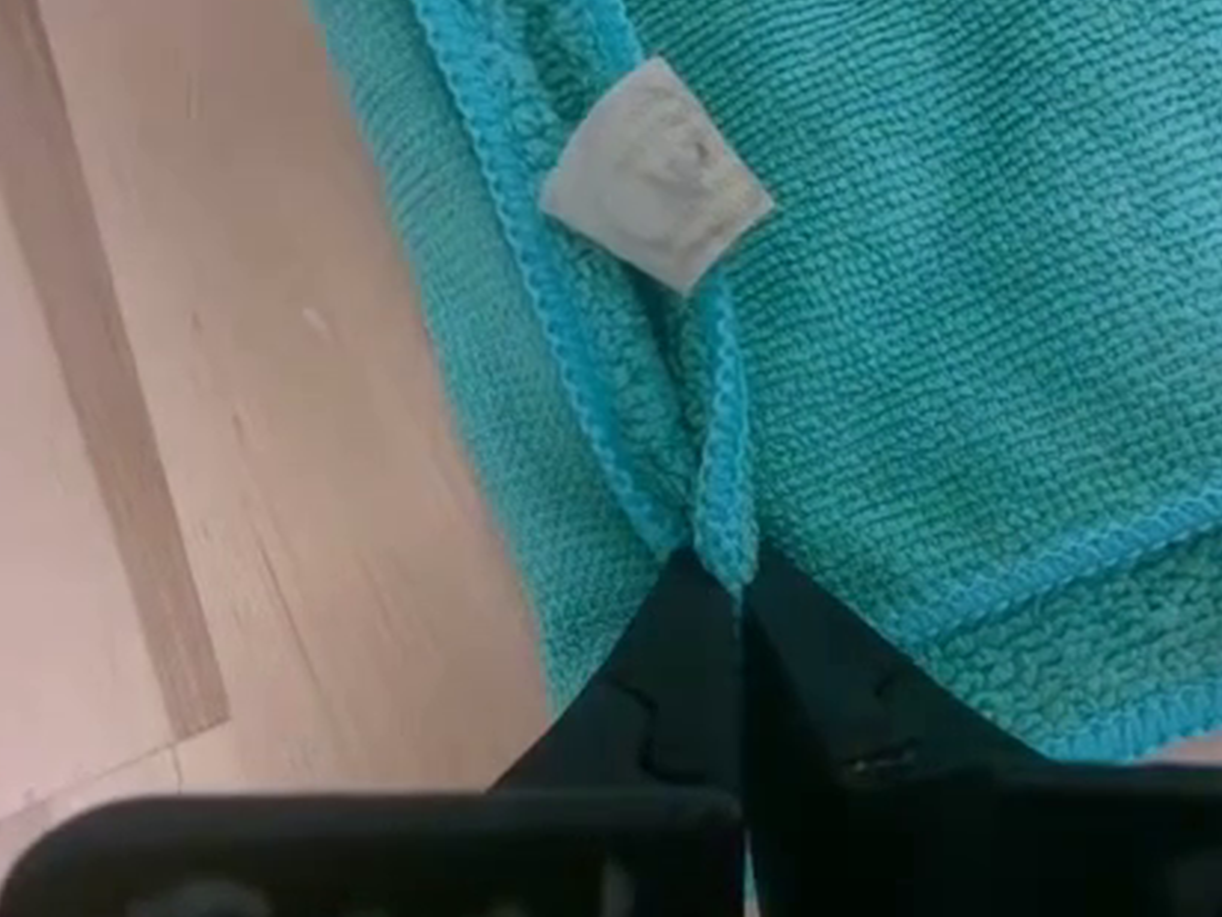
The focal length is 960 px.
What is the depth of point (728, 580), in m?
0.10
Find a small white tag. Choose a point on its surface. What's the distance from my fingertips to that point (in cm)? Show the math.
Where the fingertips would meet: at (706, 583), depth ≈ 10.9 cm
Small white tag: at (662, 167), depth ≈ 11.2 cm
Ahead = object depth - fingertip depth = 11.2 - 10.9 = 0.3 cm
Right of the fingertips ≈ -0.5 cm
Down from the fingertips ≈ -4.8 cm
Straight-line distance = sqrt(ahead^2 + right^2 + down^2) = sqrt(0.3^2 + (-0.5)^2 + (-4.8)^2) = 4.8 cm
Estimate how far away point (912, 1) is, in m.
0.12
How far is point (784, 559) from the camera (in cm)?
10.1
